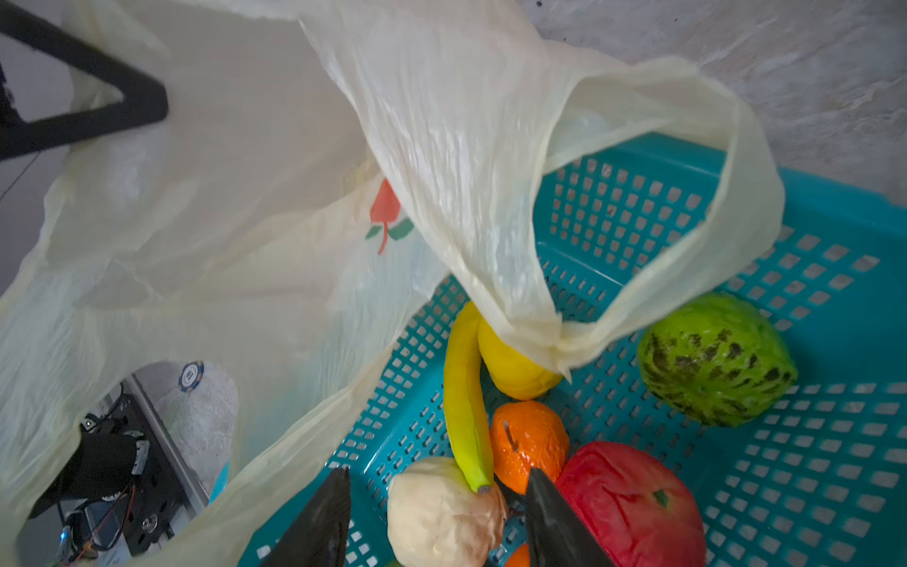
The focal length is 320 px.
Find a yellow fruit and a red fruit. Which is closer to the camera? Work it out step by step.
Yellow fruit: pixel (516, 374), depth ≈ 21.7 cm
Red fruit: pixel (634, 502), depth ≈ 16.0 cm
Depths: 16.0 < 21.7
Closer: red fruit
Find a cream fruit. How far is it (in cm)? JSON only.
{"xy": [442, 511], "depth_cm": 19.2}
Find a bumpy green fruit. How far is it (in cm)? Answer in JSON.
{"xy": [716, 357], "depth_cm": 16.7}
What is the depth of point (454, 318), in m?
0.276
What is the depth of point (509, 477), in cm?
20.7
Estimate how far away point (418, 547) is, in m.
0.193
